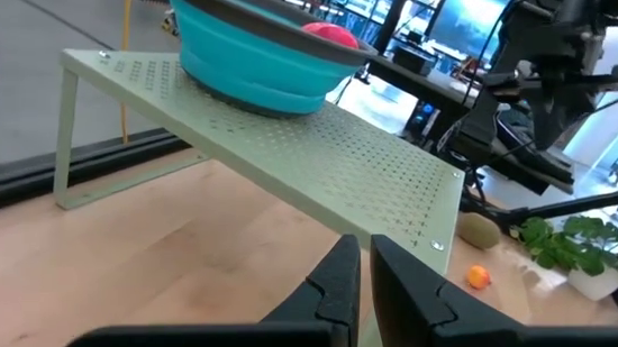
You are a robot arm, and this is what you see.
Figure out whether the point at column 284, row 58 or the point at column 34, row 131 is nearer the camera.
The closer one is the point at column 284, row 58.
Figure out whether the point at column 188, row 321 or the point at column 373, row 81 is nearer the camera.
The closer one is the point at column 188, row 321.
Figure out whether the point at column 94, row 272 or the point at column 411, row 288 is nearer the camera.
The closer one is the point at column 411, row 288.
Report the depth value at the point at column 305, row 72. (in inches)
I'd say 11.3 in.
